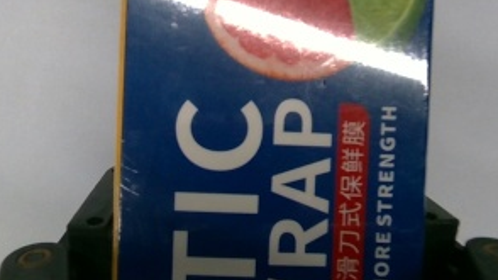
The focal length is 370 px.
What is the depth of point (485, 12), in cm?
11.8
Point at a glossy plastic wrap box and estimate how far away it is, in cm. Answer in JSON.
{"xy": [276, 168], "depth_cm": 5.5}
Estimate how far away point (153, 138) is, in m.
0.055
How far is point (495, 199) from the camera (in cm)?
12.1
